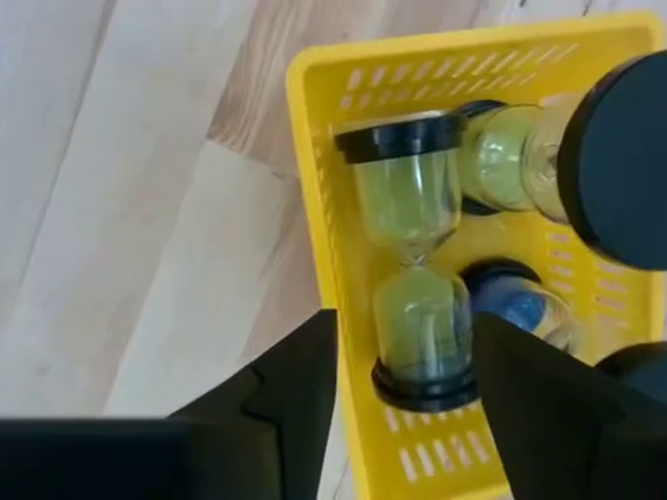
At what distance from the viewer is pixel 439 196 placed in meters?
0.136

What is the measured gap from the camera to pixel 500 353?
0.277ft

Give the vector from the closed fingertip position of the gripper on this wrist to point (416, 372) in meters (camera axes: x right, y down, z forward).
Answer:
(0.010, 0.022, 0.043)

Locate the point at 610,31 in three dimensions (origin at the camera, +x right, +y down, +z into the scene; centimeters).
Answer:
(8.2, -6.5, 12.7)

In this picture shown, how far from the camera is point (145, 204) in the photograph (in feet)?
0.584

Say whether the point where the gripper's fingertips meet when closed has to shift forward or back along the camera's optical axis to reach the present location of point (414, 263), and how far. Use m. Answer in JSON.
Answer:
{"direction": "forward", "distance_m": 0.046}

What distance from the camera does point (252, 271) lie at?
0.188 metres

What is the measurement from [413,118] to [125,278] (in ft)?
0.418

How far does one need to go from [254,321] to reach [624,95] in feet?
0.499

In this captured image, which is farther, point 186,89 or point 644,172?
point 186,89

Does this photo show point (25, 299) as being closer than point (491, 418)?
No

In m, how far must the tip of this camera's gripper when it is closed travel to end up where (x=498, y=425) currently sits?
0.030

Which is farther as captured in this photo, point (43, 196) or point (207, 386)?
point (207, 386)

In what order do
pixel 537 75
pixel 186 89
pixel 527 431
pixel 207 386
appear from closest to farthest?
pixel 527 431, pixel 537 75, pixel 186 89, pixel 207 386

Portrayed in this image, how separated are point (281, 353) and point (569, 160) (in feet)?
0.226

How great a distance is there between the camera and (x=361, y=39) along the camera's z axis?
6.85 inches

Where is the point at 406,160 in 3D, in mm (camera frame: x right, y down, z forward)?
(21, -26, 131)

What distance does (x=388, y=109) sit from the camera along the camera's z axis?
16.0 centimetres

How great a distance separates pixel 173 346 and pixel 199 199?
2.44 inches

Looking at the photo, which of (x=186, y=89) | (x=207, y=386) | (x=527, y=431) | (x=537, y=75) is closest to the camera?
(x=527, y=431)

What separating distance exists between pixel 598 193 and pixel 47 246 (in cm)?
18.5

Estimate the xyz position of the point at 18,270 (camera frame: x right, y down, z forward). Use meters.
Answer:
(-0.119, 0.008, 0.178)

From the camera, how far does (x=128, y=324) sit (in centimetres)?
18.6

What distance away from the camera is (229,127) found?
176mm

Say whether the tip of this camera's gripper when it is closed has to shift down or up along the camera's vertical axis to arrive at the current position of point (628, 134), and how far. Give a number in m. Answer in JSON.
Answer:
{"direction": "up", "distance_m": 0.043}

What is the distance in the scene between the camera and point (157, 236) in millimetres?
181
